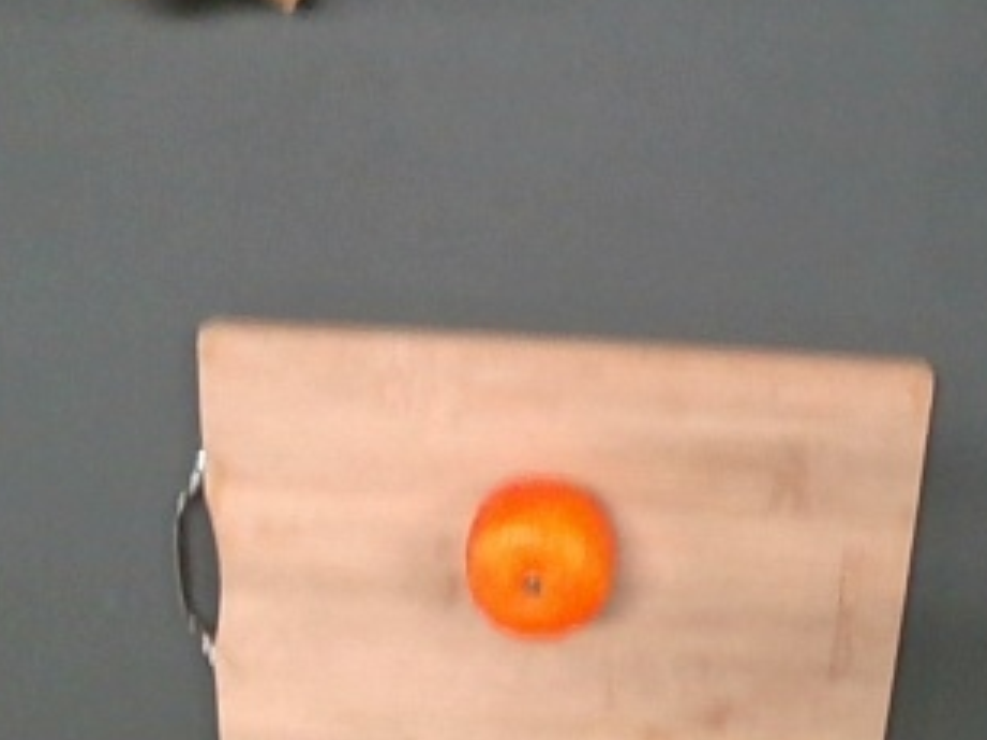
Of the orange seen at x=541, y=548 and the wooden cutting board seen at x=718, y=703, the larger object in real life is the wooden cutting board.
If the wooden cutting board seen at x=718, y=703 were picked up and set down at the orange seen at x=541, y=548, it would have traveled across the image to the left.
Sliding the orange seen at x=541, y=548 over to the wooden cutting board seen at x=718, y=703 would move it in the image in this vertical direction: down.
